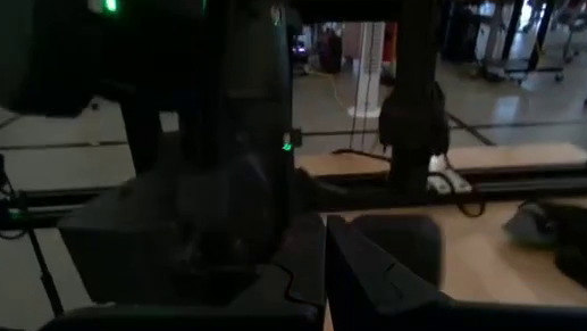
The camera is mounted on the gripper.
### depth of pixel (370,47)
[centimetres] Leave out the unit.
316.5

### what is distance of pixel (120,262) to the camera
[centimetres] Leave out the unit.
11.5

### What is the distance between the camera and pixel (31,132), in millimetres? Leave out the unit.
2767

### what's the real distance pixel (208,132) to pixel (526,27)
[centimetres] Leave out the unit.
480.7

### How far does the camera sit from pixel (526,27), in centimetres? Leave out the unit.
398.1

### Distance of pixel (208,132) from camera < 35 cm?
Yes.

